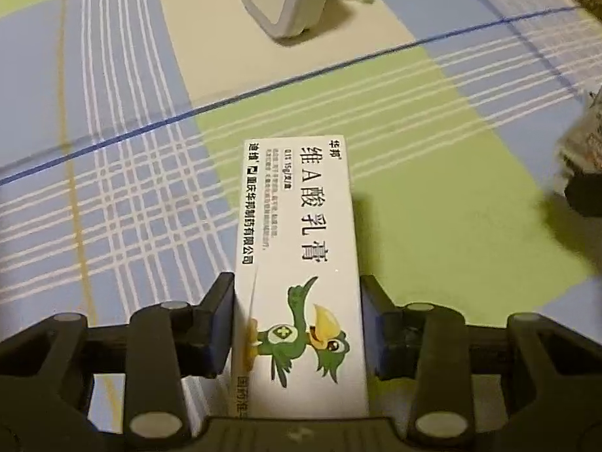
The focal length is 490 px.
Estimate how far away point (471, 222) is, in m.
0.22
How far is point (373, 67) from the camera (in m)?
0.28
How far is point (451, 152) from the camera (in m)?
0.25
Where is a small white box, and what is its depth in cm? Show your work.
Position in the image: (296, 322)
Endpoints: (235, 277), (357, 277)
Size in pixels = 357 - 235 = 122 px
True size ≈ 3.6 cm
Distance = focal length × true size / size in pixels = 490 × 3.6 / 122 = 14.5 cm
